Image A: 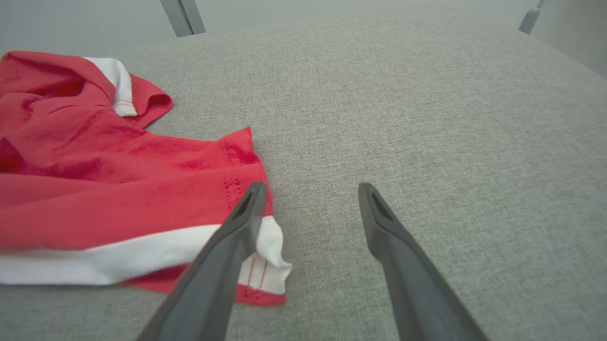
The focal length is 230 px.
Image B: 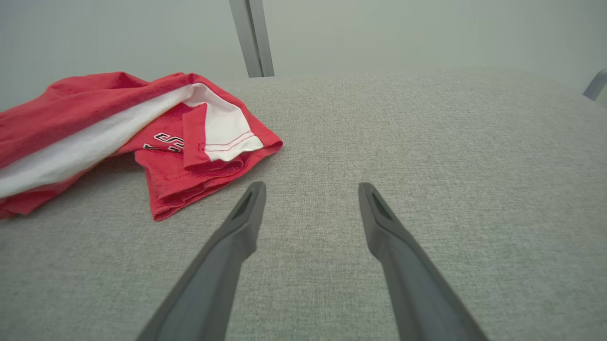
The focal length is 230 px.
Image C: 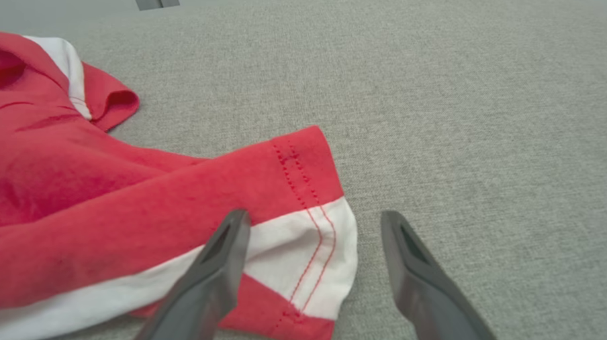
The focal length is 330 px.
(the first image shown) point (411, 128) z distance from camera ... 6 in.
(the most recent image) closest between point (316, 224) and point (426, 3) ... Point (316, 224).
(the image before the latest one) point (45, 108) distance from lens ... 7 in.
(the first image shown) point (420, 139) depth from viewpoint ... 6 in.
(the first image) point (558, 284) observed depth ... 4 in.
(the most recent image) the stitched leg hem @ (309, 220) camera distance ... 4 in.
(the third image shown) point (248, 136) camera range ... 7 in.
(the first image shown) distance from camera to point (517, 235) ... 4 in.
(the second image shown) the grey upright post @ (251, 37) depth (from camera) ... 23 in.
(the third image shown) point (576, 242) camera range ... 5 in.
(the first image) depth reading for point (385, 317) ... 4 in.
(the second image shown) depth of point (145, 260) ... 6 in.
